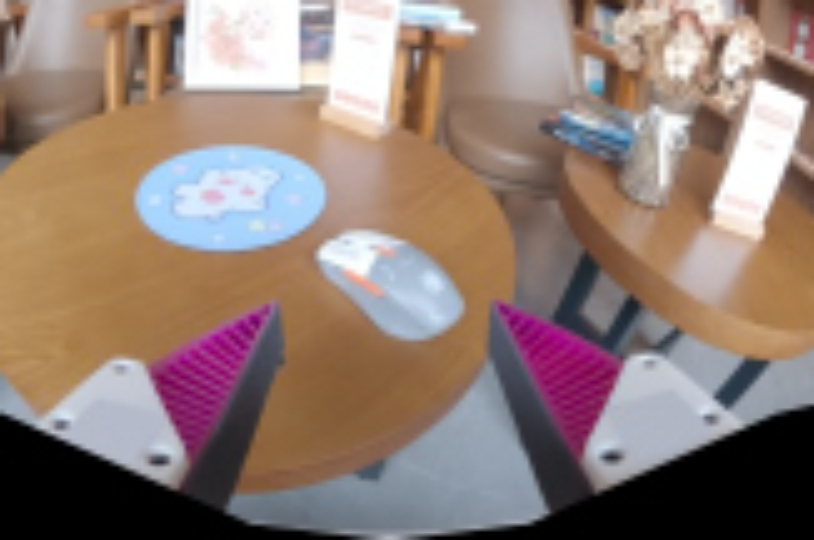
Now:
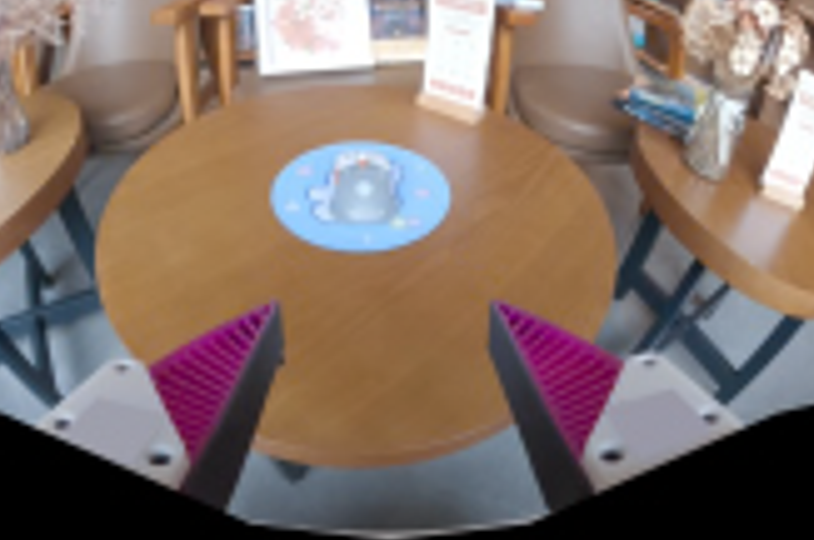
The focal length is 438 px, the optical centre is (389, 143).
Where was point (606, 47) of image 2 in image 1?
[551, 83]
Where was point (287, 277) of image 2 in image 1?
[125, 266]
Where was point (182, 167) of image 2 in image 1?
[68, 156]
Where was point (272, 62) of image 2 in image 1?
[196, 76]
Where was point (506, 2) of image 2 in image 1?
[435, 23]
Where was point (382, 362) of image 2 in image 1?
hidden
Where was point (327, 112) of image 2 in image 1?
[224, 118]
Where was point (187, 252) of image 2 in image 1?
[45, 231]
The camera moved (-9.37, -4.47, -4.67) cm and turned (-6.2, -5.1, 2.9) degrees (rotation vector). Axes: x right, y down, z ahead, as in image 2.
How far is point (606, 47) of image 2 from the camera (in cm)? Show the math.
In image 1: (551, 83)
Lens distortion: too large to triangulate
Depth ≈ 124.8 cm
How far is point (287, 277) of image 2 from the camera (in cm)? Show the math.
In image 1: (125, 266)
Lens distortion: too large to triangulate
Depth ≈ 38.2 cm
